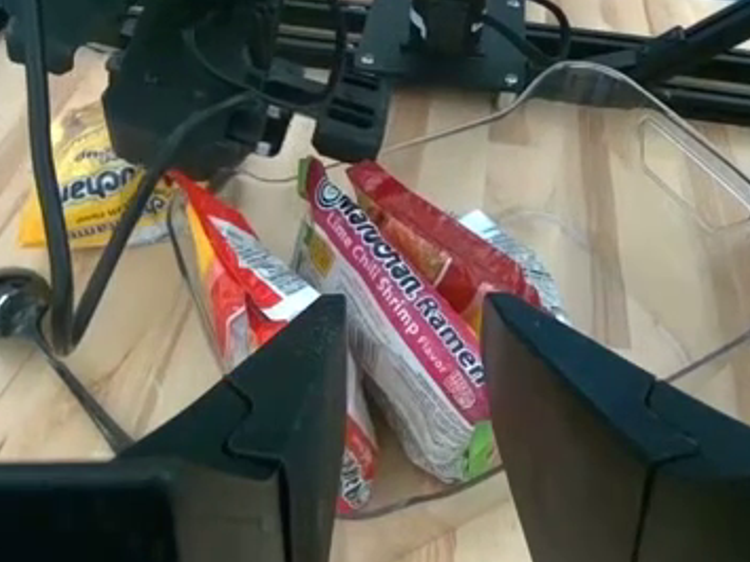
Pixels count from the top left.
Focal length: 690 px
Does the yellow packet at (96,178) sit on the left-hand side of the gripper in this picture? yes
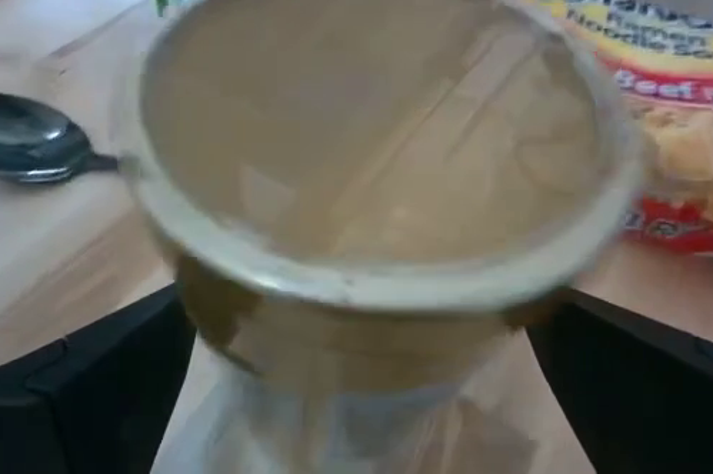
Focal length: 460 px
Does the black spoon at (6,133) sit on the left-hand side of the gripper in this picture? yes
